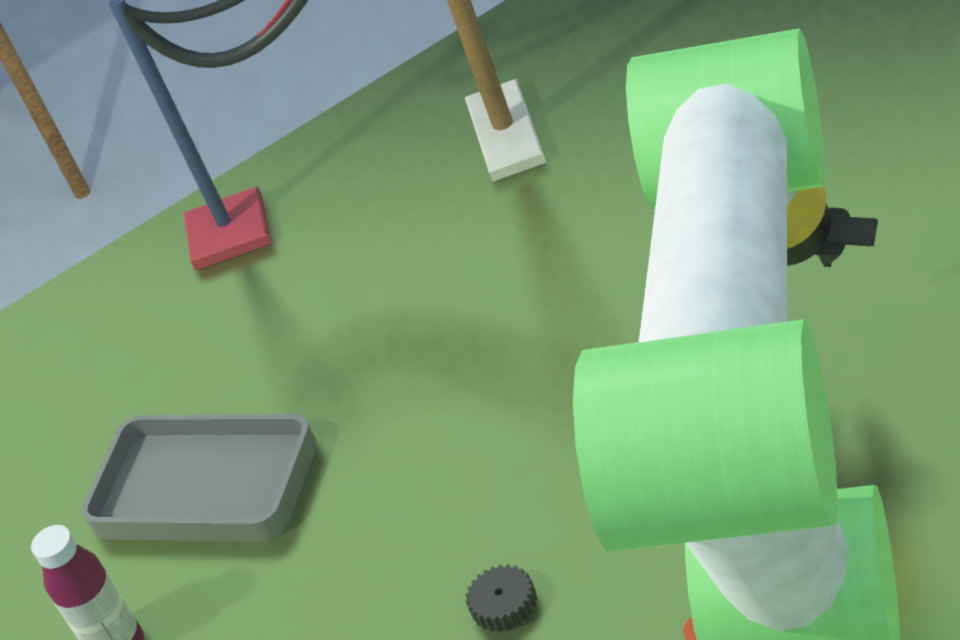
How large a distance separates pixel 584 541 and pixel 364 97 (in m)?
0.63

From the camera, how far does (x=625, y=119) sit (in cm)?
196.8

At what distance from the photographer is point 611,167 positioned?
192.6 centimetres

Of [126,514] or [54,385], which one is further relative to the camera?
[54,385]

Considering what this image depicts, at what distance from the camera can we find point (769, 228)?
123.6cm

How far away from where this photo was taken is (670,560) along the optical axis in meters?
1.60

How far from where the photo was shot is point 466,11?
1893 millimetres

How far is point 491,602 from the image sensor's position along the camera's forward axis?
1.60m

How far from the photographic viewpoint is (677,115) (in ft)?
4.56

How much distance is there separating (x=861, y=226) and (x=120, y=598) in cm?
61.5

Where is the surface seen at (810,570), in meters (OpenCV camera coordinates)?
(0.180, 0.137, 1.204)

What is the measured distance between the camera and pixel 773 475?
103.6 cm

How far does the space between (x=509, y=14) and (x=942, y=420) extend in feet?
2.31

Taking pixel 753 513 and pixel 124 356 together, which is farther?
pixel 124 356

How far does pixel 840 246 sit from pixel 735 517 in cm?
56.4

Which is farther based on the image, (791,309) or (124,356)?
(124,356)

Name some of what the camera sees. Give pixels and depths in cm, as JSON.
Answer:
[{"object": "tray", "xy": [200, 478], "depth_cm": 179.1}]

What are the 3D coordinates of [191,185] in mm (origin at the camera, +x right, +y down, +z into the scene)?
(-470, -219, 3591)
